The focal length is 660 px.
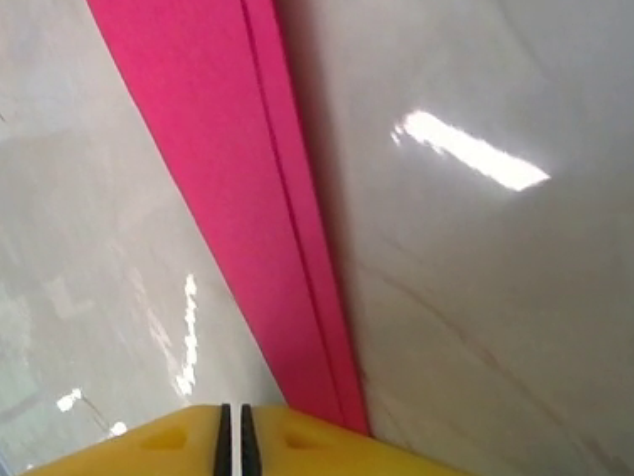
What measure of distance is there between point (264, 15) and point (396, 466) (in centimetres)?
4.9

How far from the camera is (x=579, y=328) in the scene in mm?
58

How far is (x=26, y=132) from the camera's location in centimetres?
12.1

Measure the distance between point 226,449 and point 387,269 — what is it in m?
0.033

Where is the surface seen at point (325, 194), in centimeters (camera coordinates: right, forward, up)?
(0.1, 7.2, 0.5)

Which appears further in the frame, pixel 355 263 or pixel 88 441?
pixel 88 441

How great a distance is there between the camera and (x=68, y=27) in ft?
0.317

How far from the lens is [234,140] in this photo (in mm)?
75

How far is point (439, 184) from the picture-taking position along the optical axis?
62 millimetres

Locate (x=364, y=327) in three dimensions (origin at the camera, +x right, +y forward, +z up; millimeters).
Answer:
(5, 76, -10)

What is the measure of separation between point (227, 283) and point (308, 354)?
15 millimetres

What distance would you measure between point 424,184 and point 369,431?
34mm

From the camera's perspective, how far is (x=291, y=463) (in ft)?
0.243

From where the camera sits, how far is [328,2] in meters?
0.062

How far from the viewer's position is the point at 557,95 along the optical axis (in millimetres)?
52

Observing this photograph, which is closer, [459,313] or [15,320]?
[459,313]

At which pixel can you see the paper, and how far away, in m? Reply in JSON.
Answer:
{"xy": [169, 2], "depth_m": 0.073}
